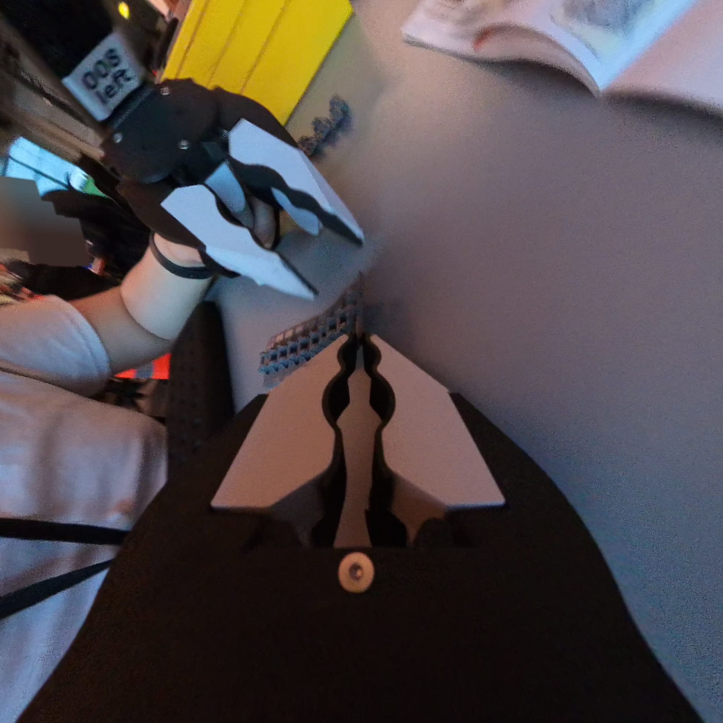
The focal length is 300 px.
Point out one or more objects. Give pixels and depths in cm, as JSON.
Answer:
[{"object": "strip", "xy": [313, 340], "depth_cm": 17.7}, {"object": "bright yellow plastic bin", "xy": [254, 51], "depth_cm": 28.5}]

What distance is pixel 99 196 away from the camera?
2.55 metres

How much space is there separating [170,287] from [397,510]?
376 millimetres

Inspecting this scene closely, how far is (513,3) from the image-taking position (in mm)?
137

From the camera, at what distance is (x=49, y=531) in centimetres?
23.4

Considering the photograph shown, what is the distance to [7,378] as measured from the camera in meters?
0.29

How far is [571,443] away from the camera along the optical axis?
0.317ft

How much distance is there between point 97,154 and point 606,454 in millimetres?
6879

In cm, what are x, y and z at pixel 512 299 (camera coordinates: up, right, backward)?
(2.5, 6.0, -12.0)

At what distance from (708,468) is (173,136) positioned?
0.887 feet

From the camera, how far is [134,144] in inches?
6.98

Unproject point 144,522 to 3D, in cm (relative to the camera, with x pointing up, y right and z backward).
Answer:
(-3.3, -4.4, -6.2)

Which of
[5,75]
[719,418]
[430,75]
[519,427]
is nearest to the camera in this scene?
[719,418]

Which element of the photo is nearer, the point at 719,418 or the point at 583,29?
the point at 719,418

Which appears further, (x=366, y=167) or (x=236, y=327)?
(x=236, y=327)

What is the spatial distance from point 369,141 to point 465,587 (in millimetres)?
259

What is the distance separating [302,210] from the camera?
0.20 meters

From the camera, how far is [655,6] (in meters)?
0.10
